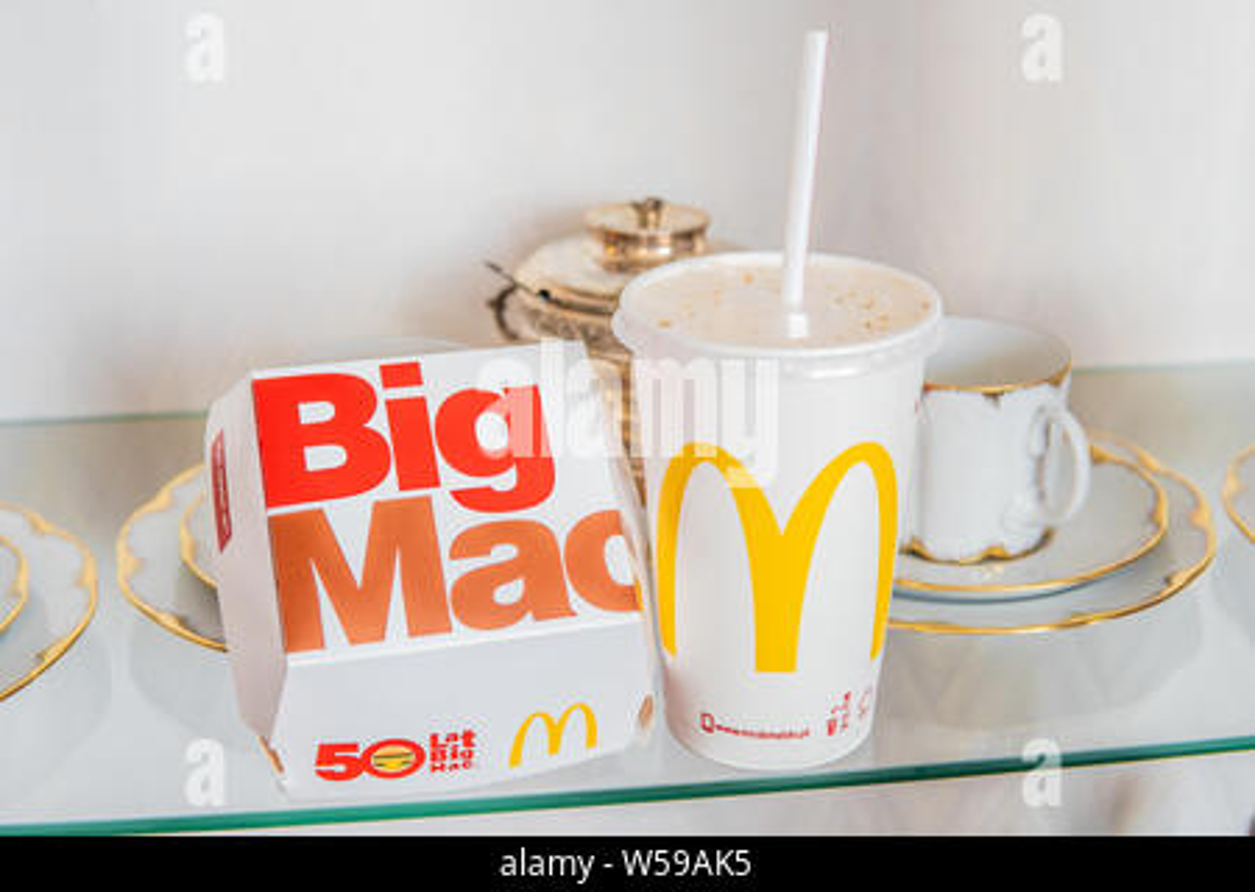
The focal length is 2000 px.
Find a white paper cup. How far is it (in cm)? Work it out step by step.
Position in the image: (776, 522)
Endpoints: (765, 767), (776, 255)
Size in the image = √((776 − 765)² + (767 − 255)²) = 512 px
Actual size ≈ 14.6 cm
Distance from the camera = focal length × actual size ÷ size in the image = 2000 × 14.6 ÷ 512 = 57.0 cm
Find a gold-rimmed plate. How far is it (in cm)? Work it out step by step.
Position in the image: (1100, 592)
Endpoints: (896, 628), (1211, 522)
Size in the image = √((1211 − 896)² + (628 − 522)²) = 332 px
Actual size ≈ 11.1 cm
Distance from the camera = focal length × actual size ÷ size in the image = 2000 × 11.1 ÷ 332 = 66.9 cm
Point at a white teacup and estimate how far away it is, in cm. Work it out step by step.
Position in the image: (994, 444)
Endpoints: (980, 558), (1010, 324)
Size in the image = √((1010 − 980)² + (558 − 324)²) = 236 px
Actual size ≈ 8.0 cm
Distance from the camera = focal length × actual size ÷ size in the image = 2000 × 8.0 ÷ 236 = 67.8 cm
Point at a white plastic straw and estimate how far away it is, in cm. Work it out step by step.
Position in the image: (801, 182)
Endpoints: (790, 335), (815, 32)
Size in the image = √((815 − 790)² + (335 − 32)²) = 304 px
Actual size ≈ 8.5 cm
Distance from the camera = focal length × actual size ÷ size in the image = 2000 × 8.5 ÷ 304 = 55.9 cm
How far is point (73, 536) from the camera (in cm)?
70.5
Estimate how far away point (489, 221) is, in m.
0.787
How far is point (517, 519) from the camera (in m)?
0.581
